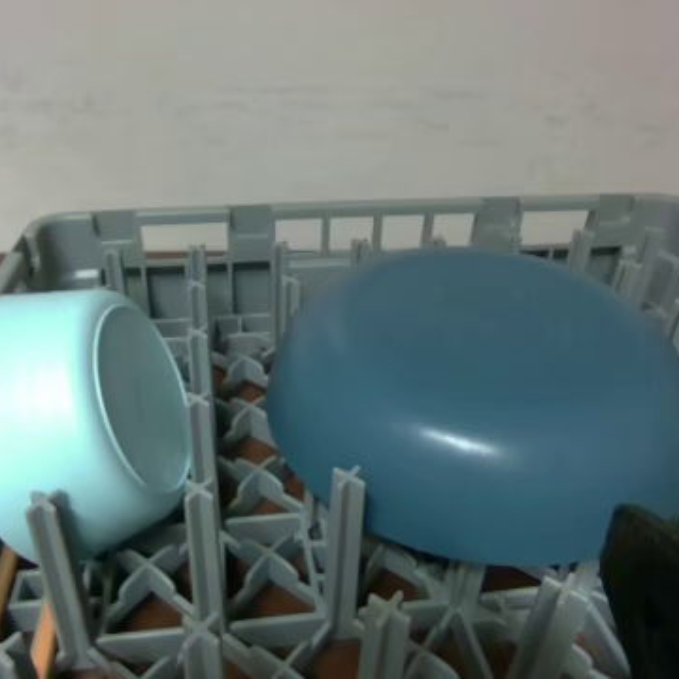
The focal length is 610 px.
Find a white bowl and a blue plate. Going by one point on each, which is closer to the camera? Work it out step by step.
White bowl: pixel (65, 389), depth ≈ 21.4 cm
Blue plate: pixel (476, 380), depth ≈ 24.1 cm
Comparison: 21.4 < 24.1
Closer: white bowl
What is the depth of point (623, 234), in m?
0.463
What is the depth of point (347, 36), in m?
0.525
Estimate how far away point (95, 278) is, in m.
0.437
